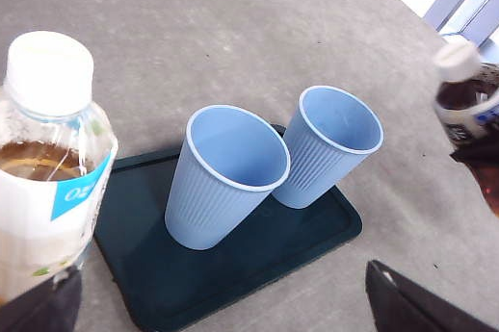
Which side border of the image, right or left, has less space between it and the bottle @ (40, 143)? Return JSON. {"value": "left"}
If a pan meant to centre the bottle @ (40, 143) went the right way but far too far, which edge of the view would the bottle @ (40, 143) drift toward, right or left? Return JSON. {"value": "right"}
